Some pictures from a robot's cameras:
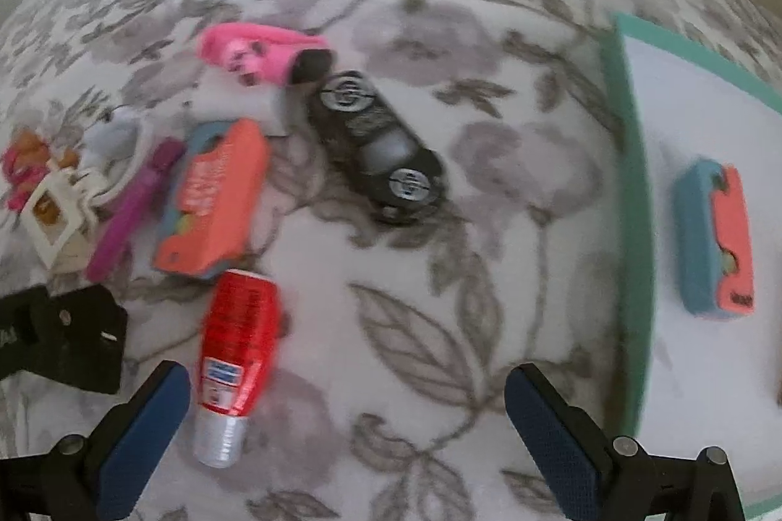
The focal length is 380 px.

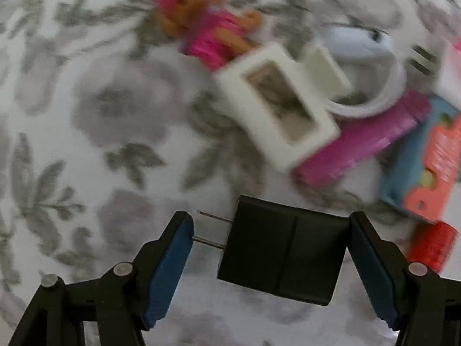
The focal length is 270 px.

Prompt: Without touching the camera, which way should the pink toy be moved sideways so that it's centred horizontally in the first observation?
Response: Right.

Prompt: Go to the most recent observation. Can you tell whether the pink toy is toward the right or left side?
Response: Right.

